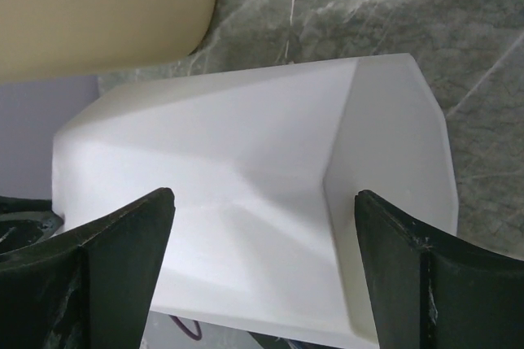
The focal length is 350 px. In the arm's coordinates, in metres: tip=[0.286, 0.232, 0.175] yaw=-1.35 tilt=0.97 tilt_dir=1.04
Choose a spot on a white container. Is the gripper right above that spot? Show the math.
White container: pixel (267, 141)
Going straight down, the gripper lands at: (264, 196)
Offset right in the picture ≈ -0.013 m
Offset up in the picture ≈ 0.018 m
Picture right, in the arm's axes = (cos(yaw), sin(yaw)) = (cos(-1.35), sin(-1.35)) = (0.219, -0.976)
Picture up, in the arm's axes = (-sin(yaw), cos(yaw)) = (0.976, 0.219)
Move = offset right × picture right + offset up × picture up = -0.013 × (0.219, -0.976) + 0.018 × (0.976, 0.219) = (0.015, 0.017) m
Target = tip + move = (0.286, 0.232) + (0.015, 0.017) = (0.301, 0.249) m
Length of the move = √(0.015² + 0.017²) = 0.023 m
Lined up (within 0.02 m)? 0.023 ≥ 0.02, so no
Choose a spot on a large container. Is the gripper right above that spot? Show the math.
Large container: pixel (32, 19)
Going straight down, the gripper lands at: (264, 196)
Offset right in the picture ≈ -0.238 m
Offset up in the picture ≈ 0.085 m
Picture right, in the arm's axes = (cos(yaw), sin(yaw)) = (cos(-1.35), sin(-1.35)) = (0.219, -0.976)
Picture up, in the arm's axes = (-sin(yaw), cos(yaw)) = (0.976, 0.219)
Move = offset right × picture right + offset up × picture up = -0.238 × (0.219, -0.976) + 0.085 × (0.976, 0.219) = (0.031, 0.251) m
Target = tip + move = (0.286, 0.232) + (0.031, 0.251) = (0.317, 0.483) m
Length of the move = √(0.031² + 0.251²) = 0.253 m
Lined up (within 0.02 m)? 0.253 ≥ 0.02, so no
